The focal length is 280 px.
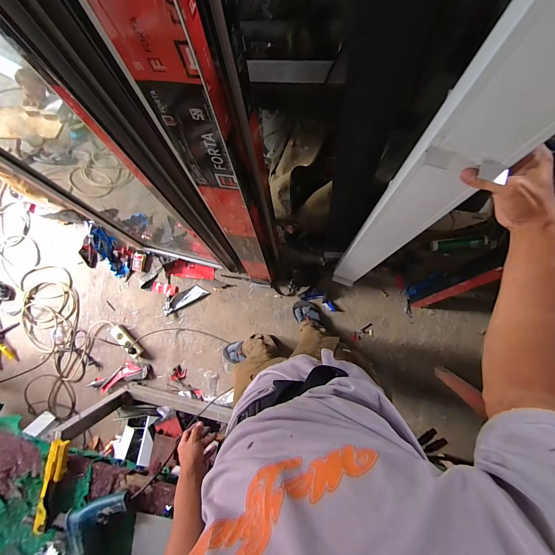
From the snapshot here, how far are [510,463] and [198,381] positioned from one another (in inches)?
53.89

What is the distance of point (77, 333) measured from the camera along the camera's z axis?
144.7 cm

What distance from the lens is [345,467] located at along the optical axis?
238mm

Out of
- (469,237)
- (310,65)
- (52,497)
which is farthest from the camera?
(469,237)

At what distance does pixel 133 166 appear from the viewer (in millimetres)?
541

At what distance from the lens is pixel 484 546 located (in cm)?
16.5

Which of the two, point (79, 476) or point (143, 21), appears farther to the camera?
point (79, 476)

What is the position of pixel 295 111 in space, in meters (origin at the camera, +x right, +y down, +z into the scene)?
(0.065, -0.619, 1.040)

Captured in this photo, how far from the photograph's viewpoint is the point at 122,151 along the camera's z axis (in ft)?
1.634

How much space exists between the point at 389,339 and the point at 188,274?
103.6 cm

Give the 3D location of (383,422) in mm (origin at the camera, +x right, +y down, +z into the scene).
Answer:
(133, 183, 351)

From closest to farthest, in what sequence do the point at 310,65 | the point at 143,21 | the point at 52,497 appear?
the point at 143,21 < the point at 310,65 < the point at 52,497

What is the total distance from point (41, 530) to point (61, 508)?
0.207ft

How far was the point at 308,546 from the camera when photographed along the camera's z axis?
189 millimetres

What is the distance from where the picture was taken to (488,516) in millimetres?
178

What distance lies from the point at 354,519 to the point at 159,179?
2.191ft

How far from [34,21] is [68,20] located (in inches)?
1.48

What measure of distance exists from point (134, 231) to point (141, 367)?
694 millimetres

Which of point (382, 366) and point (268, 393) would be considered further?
point (382, 366)

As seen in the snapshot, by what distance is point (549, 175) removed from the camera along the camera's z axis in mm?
337

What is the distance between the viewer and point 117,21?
1.034 ft

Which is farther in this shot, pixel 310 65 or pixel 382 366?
pixel 382 366

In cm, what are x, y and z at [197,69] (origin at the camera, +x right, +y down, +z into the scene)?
(-10.2, -26.2, 35.3)
